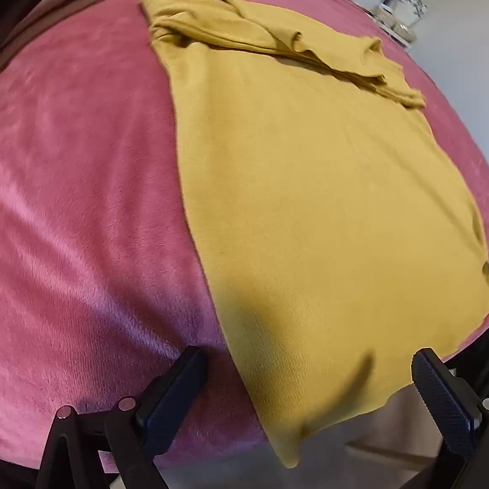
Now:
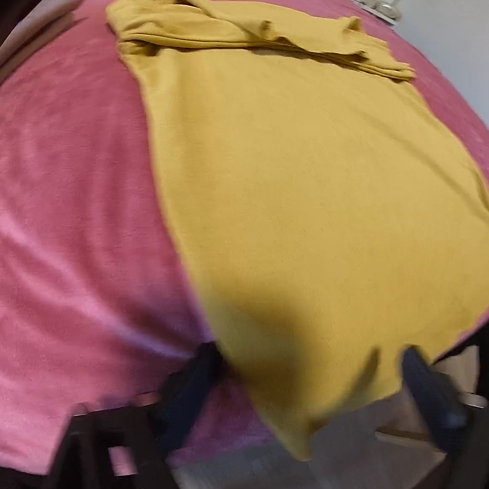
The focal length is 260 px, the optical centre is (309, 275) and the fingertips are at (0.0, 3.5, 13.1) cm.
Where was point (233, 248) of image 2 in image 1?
[247, 258]
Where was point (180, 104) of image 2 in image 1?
[208, 104]
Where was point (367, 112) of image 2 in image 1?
[379, 136]
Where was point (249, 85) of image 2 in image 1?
[275, 95]
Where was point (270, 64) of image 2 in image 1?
[294, 76]
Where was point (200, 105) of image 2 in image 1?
[227, 108]
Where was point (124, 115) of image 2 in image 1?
[150, 104]
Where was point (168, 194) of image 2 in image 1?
[192, 195]
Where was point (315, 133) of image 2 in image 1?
[332, 152]
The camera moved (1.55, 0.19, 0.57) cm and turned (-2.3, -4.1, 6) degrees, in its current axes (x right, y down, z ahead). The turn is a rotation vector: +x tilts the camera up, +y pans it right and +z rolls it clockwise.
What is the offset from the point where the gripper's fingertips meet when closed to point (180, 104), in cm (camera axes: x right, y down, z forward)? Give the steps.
In image 1: (208, 104)
Lens distortion: too large to triangulate
Depth by eye ≈ 11.9 cm
Right of the camera ≈ -7.8 cm
Down from the camera ≈ -10.4 cm
From the fingertips = (right, down, depth) - fingertips = (-7.8, -10.4, 11.9) - (0.0, 3.5, 13.1) = (-7.8, -13.9, -1.2) cm
Between the fingers? no
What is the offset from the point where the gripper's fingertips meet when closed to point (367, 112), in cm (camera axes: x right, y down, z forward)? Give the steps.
In image 1: (379, 136)
Lens distortion: too large to triangulate
Depth by eye ≈ 20.8 cm
Right of the camera ≈ 5.5 cm
Down from the camera ≈ -15.5 cm
From the fingertips = (right, down, depth) - fingertips = (5.5, -15.5, 20.8) - (0.0, 3.5, 13.1) = (5.5, -19.0, 7.7) cm
Between the fingers? no
